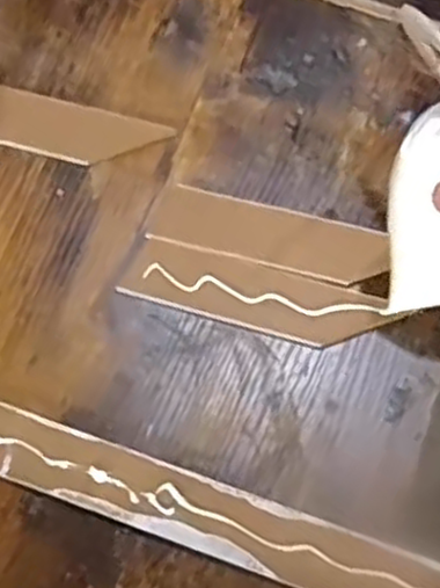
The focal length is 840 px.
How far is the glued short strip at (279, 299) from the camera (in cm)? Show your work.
Edge pixels: (139, 248), (399, 320)
Actual size: about 16.1 cm
Apparent size = sqrt((399 - 139)^2 + (320 - 248)^2) = 270 px
Depth = focal length * actual size / apparent size = 840 * 16.1 / 270 = 50.1 cm
